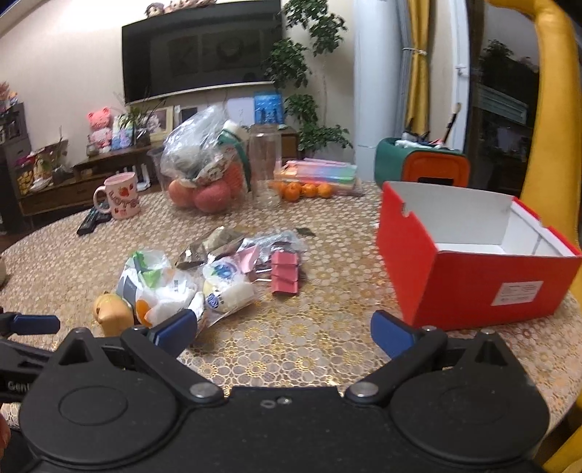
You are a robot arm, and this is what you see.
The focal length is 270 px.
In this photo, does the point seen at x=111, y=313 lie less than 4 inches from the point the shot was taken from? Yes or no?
no
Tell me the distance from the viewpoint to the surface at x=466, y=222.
Depth: 16.1 inches.
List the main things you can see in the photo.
red box, mug, bagged fruit, snack packets, television, plants, table
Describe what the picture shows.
A black gripper with blue pads is in front of a table with a patterned covering that holds a red box, wrapped snacks, fruit and a mug, with a television and plants behind.
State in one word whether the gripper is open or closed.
Open
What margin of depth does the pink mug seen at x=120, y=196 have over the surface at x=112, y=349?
Roughly 18.6 inches farther from the camera.
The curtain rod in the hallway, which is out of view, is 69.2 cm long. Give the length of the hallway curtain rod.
The hallway curtain rod is 69.2 cm long.
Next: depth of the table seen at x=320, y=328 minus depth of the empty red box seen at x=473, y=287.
2.5 inches, approximately.
